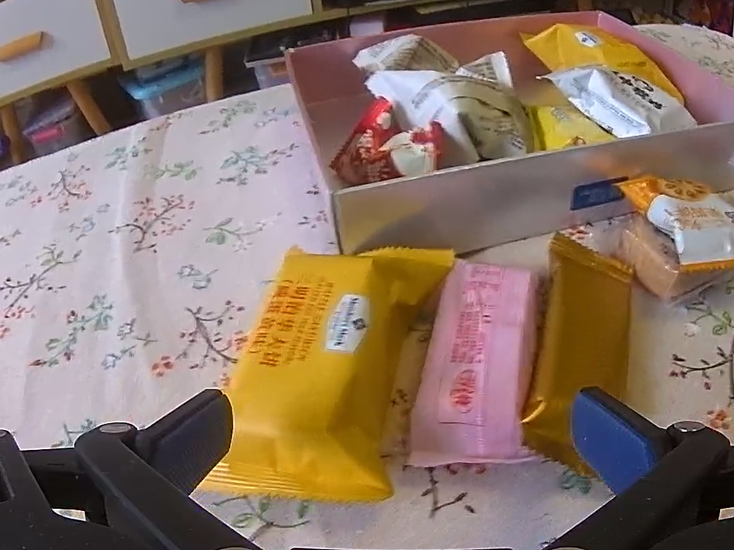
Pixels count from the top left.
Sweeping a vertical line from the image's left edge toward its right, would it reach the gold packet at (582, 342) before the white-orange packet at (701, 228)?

Yes

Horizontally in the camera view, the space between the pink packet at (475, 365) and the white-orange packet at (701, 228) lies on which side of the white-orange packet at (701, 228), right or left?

Left

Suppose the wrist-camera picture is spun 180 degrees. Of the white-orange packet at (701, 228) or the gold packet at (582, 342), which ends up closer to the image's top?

The gold packet

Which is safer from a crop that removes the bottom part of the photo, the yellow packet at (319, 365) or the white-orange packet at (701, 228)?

The white-orange packet

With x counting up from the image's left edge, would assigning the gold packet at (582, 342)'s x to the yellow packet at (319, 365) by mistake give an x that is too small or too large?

Too large

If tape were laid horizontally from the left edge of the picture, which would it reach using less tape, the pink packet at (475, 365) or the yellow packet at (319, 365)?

The yellow packet

